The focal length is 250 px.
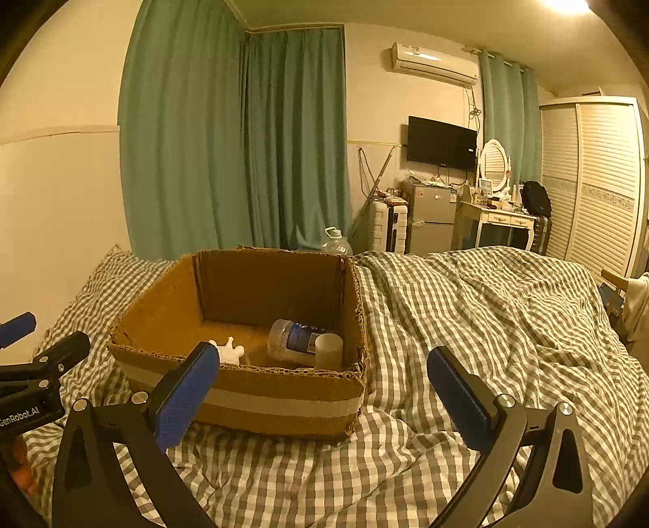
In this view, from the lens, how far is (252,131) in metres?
2.022

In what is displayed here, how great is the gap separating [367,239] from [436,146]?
3.736ft

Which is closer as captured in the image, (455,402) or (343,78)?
(455,402)

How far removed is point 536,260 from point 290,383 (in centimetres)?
73.2

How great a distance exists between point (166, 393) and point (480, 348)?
0.420m

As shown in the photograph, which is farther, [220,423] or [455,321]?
[455,321]

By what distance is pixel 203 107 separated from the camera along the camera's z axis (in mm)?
1221

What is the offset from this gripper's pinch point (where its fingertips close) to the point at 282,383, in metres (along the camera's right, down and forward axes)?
(-0.035, 0.053, 0.059)

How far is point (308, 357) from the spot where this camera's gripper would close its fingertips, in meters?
0.222

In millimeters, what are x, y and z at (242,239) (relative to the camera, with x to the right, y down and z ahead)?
(-710, -289, 2104)

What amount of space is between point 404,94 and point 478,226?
4.610ft

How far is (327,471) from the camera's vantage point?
0.673 ft

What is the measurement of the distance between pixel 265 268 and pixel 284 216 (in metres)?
2.035

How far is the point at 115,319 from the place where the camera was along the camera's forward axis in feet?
1.351

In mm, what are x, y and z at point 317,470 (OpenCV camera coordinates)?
(-7, 215, 209)

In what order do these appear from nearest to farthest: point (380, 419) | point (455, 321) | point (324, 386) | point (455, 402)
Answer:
point (455, 402), point (324, 386), point (380, 419), point (455, 321)

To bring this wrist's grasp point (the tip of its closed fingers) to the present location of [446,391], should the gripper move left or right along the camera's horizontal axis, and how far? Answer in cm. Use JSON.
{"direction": "right", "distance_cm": 4.9}

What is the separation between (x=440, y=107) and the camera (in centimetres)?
184.4

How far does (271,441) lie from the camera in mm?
249

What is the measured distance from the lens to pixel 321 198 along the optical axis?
223.3 centimetres

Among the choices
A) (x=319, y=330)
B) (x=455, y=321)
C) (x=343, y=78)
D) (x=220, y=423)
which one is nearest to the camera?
(x=220, y=423)

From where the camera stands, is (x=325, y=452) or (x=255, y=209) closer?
(x=325, y=452)

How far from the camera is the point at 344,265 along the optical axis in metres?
0.379

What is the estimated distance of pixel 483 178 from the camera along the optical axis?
198.9 cm

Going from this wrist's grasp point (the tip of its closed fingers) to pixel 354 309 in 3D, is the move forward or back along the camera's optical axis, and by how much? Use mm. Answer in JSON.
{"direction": "forward", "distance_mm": 153}

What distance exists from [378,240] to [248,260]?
1.698 m

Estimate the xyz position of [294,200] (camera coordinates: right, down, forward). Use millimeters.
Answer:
(-272, -667, 2263)
